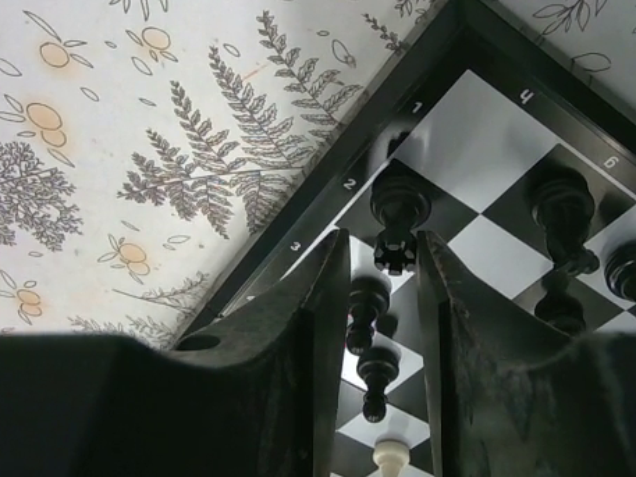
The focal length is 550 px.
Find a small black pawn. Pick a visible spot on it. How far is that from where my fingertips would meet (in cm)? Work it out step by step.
Where the fingertips would meet: pixel (379, 246), depth ≈ 14.9 cm
Small black pawn: pixel (377, 363), depth ≈ 19.6 cm
Forward = object depth − fingertip depth = 19.6 − 14.9 = 4.7 cm
Right of the fingertips ≈ -0.1 cm
Down from the fingertips ≈ 4.9 cm
Straight-line distance = √(forward² + right² + down²) = √(4.7² + (-0.1)² + 4.9²) = 6.8 cm
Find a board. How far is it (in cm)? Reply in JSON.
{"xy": [478, 110], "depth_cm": 14.2}
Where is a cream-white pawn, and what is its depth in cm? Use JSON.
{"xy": [390, 454], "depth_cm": 23.1}
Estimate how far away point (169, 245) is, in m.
0.203
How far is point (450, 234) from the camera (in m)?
0.167
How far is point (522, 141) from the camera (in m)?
0.146
